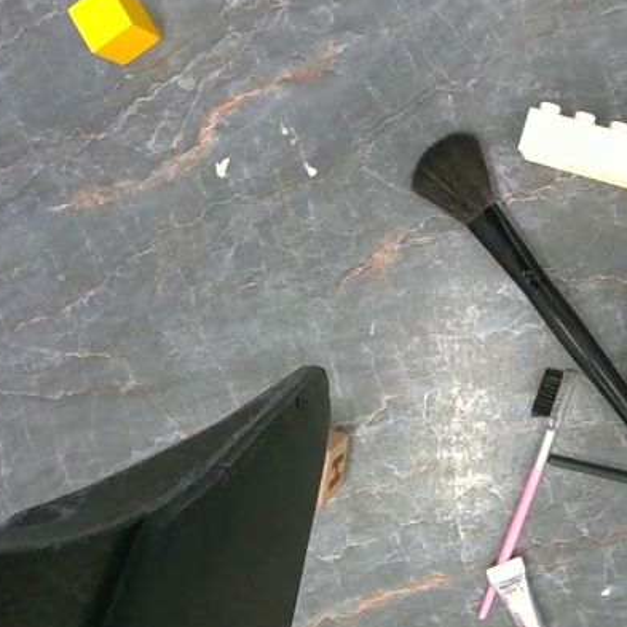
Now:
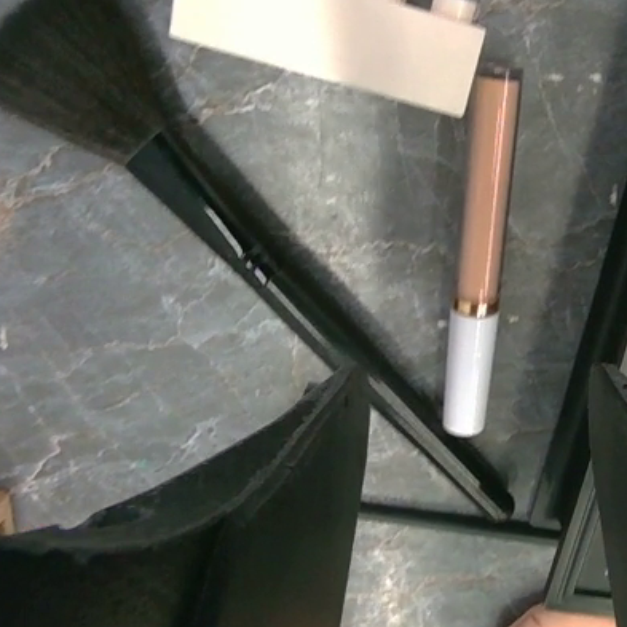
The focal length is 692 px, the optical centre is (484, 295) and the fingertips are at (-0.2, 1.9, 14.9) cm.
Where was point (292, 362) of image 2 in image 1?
[539, 352]
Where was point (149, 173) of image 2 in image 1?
[481, 227]
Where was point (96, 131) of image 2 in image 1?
[462, 202]
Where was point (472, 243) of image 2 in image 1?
out of view
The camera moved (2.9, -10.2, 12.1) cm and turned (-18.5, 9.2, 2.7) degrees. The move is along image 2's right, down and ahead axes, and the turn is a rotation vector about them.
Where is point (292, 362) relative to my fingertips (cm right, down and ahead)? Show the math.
Match in image 1: (539, 352)
Lens distortion: small
With the camera's turn undone = (539, 352) rotated by (18.5, -9.2, -2.7) degrees = (424, 125)
Shift in y = 125 - 362 = -237 px
Pixels from centre = 125 - 295 = -170 px
Depth = (focal length × move down - pixels from centre × move ahead) / shift = (692 × (-10.2) - (-170) × 12.1) / (-237) = (-7058.4 - (-2057)) / (-237) = -5001.4 / (-237) = 21.1 cm
Right of the camera = (x - centre x) × depth / focal length = (292 - 484) × 21.1 / 692 = -5.9 cm
Down from the camera = (y - centre y) × depth / focal length = (362 - 295) × 21.1 / 692 = 2.0 cm
Offset = (right, down, depth) - fingertips = (-5.9, 2.0, 21.1) - (-0.2, 1.9, 14.9) = (-5.7, 0.1, 6.2) cm
Between the fingers? no
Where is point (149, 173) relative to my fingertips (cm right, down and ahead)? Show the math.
Match in image 1: (481, 227)
Lens distortion: small
With the camera's turn undone = (481, 227) rotated by (18.5, -9.2, -2.7) degrees = (353, -15)
Shift in x = 353 - 149 = 204 px
Pixels from centre = 353 - 484 = -131 px
Depth = (focal length × move right - pixels from centre × move ahead) / shift = (692 × 2.9 - (-131) × 12.1) / 204 = (2006.8 - (-1585.1)) / 204 = 3591.9 / 204 = 17.6 cm
Right of the camera = (x - centre x) × depth / focal length = (149 - 484) × 17.6 / 692 = -8.5 cm
Down from the camera = (y - centre y) × depth / focal length = (173 - 295) × 17.6 / 692 = -3.1 cm
Offset = (right, down, depth) - fingertips = (-8.5, -3.1, 17.6) - (-0.2, 1.9, 14.9) = (-8.3, -5.0, 2.7) cm
Between the fingers? no
